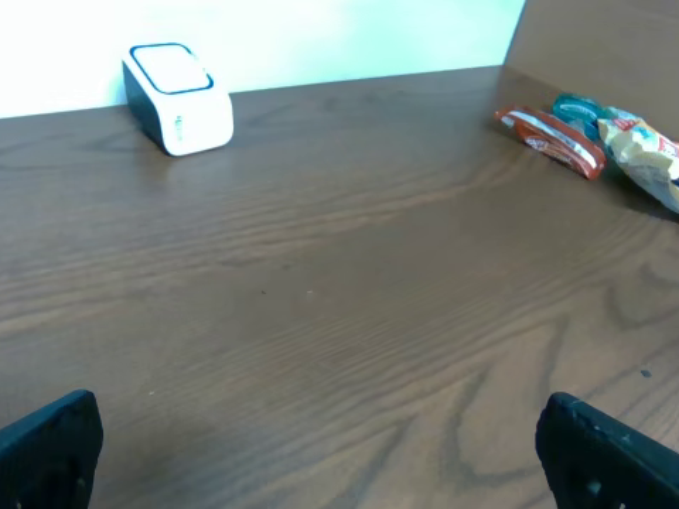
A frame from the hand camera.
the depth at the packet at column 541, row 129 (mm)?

622 mm

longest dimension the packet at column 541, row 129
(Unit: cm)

15.7 cm

